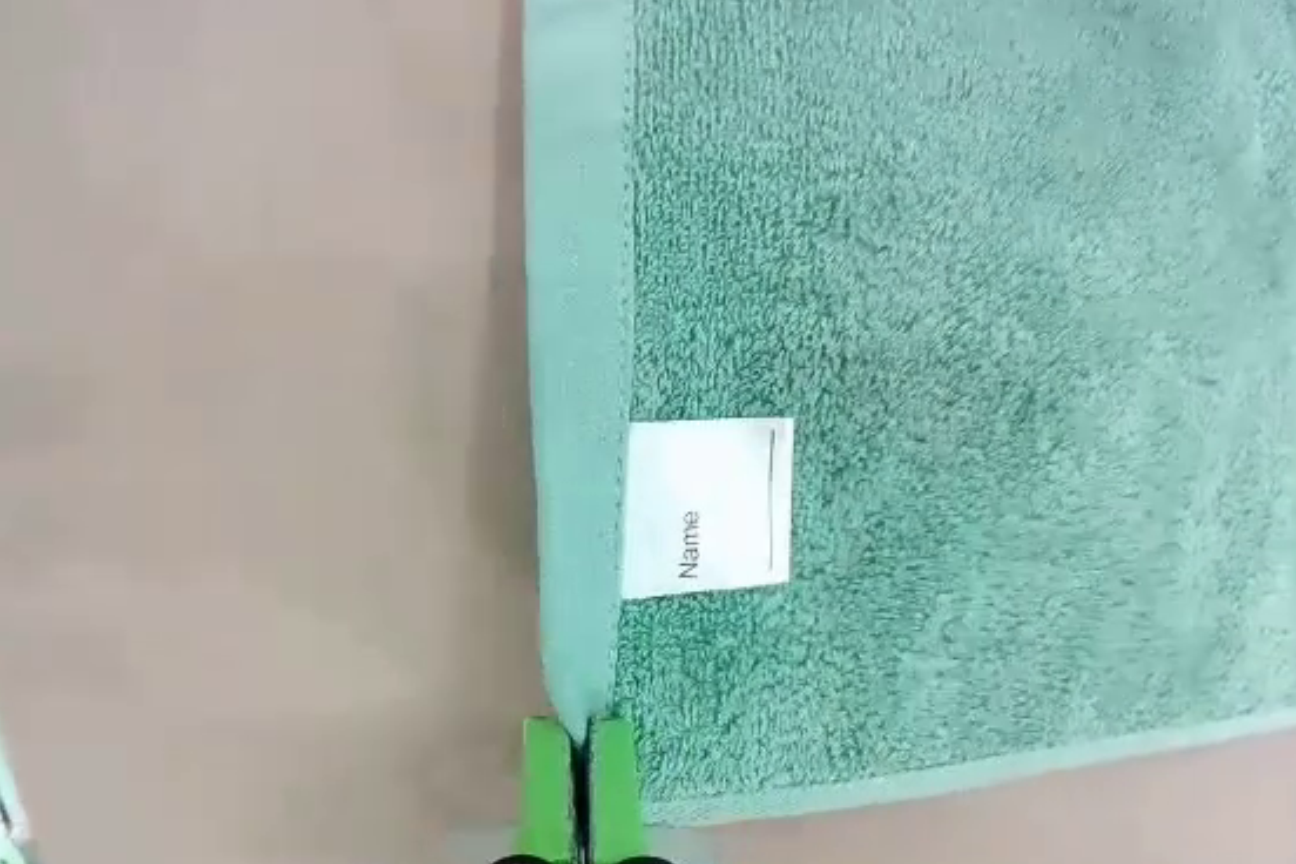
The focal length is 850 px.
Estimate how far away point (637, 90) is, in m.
0.130
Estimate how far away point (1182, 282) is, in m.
0.143
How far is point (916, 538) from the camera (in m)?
0.157
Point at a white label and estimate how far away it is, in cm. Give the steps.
Location: (707, 508)
Opposite edges: (706, 421), (706, 590)
Size in the image = 590 - 421 = 169 px
True size ≈ 3.1 cm
Depth = focal length · true size / size in the image = 850 · 3.1 / 169 = 15.6 cm
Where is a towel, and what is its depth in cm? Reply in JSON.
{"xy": [954, 308], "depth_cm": 14.4}
